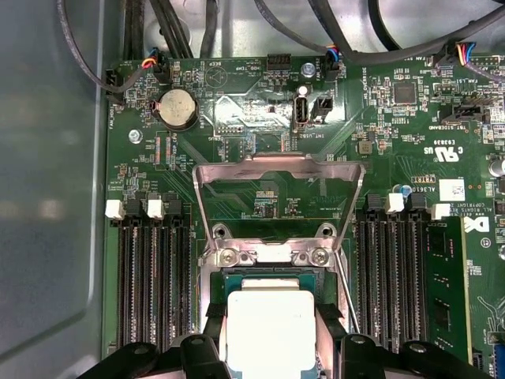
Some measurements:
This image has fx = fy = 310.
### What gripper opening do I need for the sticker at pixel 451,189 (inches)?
about 0.5in

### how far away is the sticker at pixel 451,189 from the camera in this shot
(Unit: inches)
about 6.4in

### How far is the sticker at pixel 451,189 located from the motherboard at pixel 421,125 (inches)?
about 1.5in

